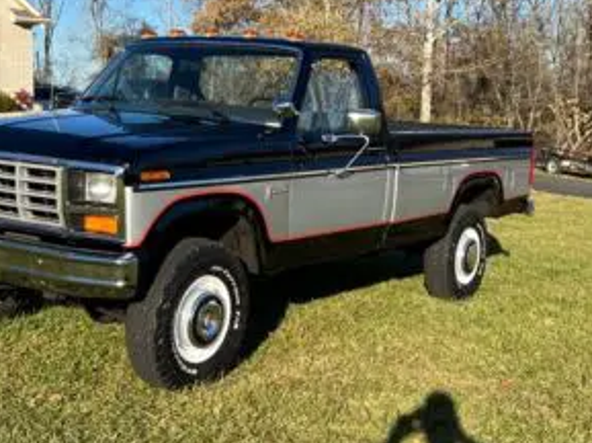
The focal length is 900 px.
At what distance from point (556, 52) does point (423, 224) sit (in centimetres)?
3339

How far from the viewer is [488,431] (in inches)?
177

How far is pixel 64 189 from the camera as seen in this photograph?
4383 millimetres

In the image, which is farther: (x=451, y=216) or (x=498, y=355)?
(x=451, y=216)

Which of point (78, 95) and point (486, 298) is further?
point (486, 298)

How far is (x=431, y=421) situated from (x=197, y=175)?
1.71 m

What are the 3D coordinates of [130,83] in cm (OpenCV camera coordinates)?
(-111, -93, 594)

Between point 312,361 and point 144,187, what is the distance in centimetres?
169

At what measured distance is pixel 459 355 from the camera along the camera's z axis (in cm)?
575

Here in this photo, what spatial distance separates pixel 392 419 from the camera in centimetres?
458

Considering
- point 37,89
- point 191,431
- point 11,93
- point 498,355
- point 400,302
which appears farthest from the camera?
point 37,89

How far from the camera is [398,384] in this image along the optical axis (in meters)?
5.13

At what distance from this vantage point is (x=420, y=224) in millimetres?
6790

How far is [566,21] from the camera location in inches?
1504

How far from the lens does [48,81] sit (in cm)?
4159

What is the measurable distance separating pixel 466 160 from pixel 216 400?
3371 mm

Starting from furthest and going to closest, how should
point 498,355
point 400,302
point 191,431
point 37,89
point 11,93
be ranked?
point 37,89 → point 11,93 → point 400,302 → point 498,355 → point 191,431

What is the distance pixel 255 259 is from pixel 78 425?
4.80 ft

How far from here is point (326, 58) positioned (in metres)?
6.02

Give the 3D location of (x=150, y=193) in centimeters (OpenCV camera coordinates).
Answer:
(-72, -14, 439)

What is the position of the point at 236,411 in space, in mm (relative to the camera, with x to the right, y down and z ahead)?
(-302, 949, 4547)

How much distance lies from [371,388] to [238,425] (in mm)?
964

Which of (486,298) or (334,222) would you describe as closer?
(334,222)
